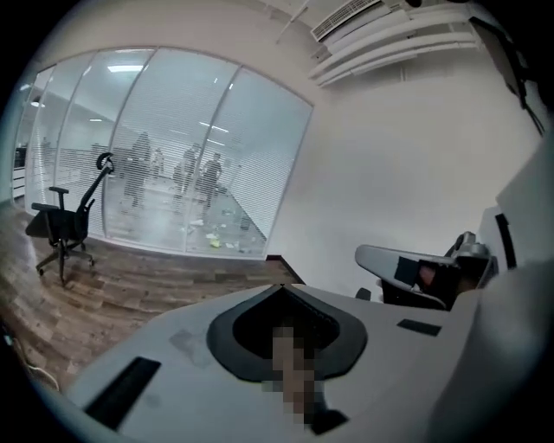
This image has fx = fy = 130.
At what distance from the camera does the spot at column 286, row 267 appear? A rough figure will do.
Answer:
Around 179 centimeters
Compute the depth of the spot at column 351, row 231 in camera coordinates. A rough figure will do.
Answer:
Around 112 centimeters
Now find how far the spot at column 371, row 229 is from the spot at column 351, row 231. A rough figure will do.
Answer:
Around 19 centimeters
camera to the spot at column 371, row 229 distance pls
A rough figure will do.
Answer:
Around 97 centimeters
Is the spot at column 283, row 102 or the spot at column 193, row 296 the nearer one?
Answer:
The spot at column 193, row 296
